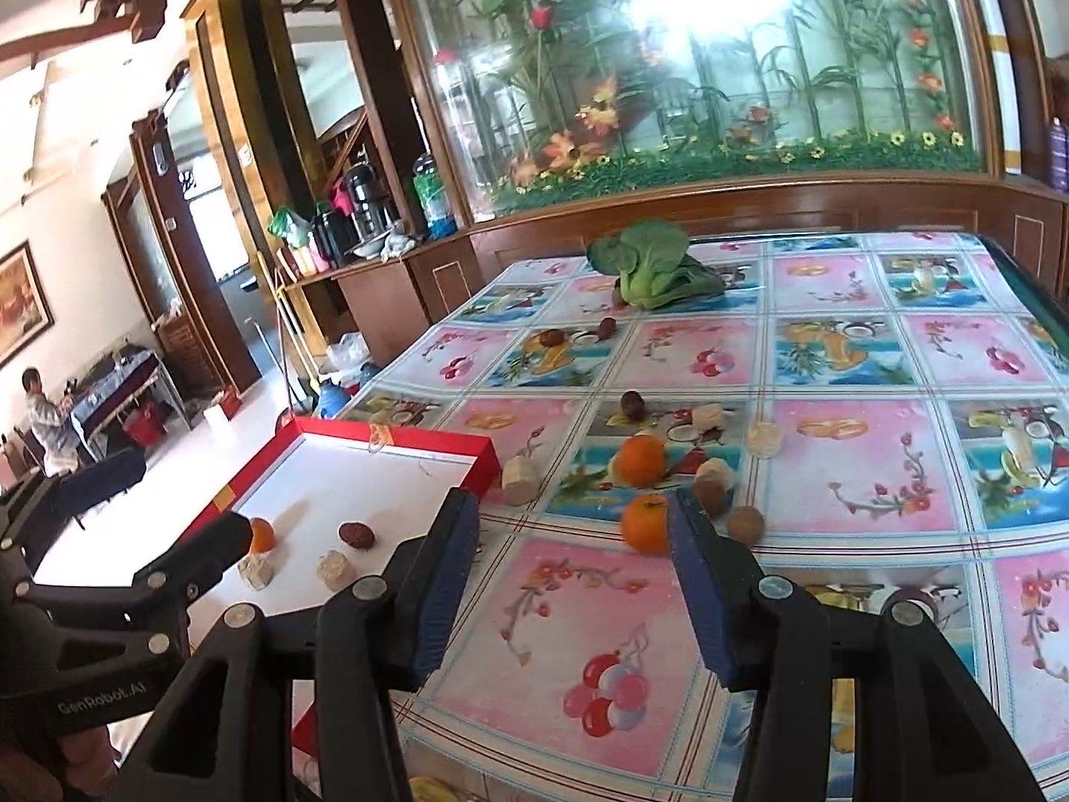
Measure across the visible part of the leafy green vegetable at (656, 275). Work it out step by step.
Real size ≈ 10.1 cm
Edges: (644, 221), (663, 305)
Size in the image = √((663 − 644)² + (305 − 221)²) = 86 px
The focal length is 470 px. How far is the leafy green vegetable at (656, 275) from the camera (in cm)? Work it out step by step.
Distance from the camera = focal length × real size / size in the image = 470 × 10.1 / 86 = 55.2 cm
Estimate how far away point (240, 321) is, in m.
3.50
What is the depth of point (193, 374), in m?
3.15
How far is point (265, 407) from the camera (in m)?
2.67
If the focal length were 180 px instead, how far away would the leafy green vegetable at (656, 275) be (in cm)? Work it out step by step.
Distance from the camera = focal length × real size / size in the image = 180 × 10.1 / 86 = 21.1 cm
